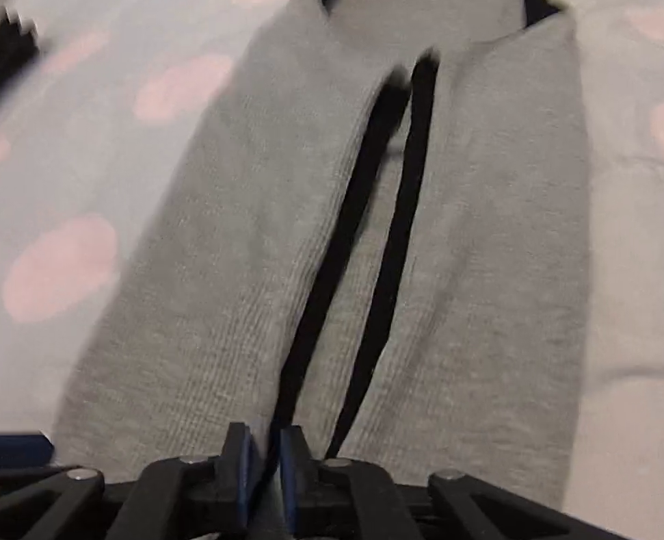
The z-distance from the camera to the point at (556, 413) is 0.15 m.
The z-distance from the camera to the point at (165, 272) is 0.21 m.
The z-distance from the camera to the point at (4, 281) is 0.25 m.
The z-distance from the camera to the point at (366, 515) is 0.08 m.
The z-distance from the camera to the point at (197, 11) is 0.40 m.
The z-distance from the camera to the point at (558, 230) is 0.20 m.
